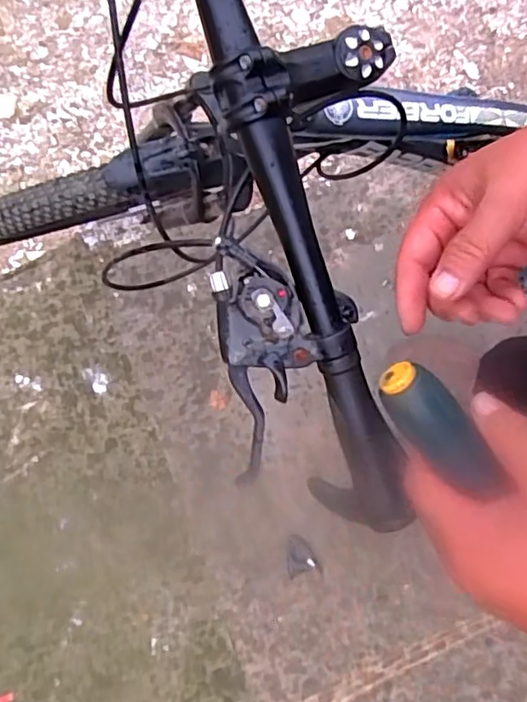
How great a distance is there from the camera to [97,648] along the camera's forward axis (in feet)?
3.419

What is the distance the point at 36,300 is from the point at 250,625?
0.673 meters

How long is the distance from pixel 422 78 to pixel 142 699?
4.006ft

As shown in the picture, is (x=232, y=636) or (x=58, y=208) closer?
(x=58, y=208)

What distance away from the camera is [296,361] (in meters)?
0.384

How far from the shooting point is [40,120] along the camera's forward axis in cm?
115.8

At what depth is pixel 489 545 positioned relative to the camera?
0.296m

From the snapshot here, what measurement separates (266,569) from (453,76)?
39.41 inches

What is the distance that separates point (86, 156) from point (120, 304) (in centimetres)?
31.5

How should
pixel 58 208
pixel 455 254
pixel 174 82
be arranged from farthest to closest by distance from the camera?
pixel 174 82 > pixel 58 208 > pixel 455 254

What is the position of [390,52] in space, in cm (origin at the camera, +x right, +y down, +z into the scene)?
(8.0, -18.9, 36.0)

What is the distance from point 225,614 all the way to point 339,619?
0.188 metres

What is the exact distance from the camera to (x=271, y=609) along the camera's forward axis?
1.065m

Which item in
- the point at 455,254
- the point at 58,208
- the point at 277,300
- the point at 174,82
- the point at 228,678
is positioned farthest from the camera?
the point at 174,82

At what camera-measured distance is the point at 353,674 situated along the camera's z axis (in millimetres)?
1046

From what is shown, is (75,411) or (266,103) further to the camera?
(75,411)

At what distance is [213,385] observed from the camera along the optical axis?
3.595ft

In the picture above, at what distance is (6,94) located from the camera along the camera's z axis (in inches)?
45.88

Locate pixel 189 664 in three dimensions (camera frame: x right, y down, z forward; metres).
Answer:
(-0.118, 0.490, 1.033)

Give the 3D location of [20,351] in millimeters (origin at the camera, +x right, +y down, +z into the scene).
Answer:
(-440, -3, 1095)

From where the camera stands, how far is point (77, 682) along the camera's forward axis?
103.5cm

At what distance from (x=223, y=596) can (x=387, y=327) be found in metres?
0.529

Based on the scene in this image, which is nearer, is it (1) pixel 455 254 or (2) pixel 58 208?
(1) pixel 455 254
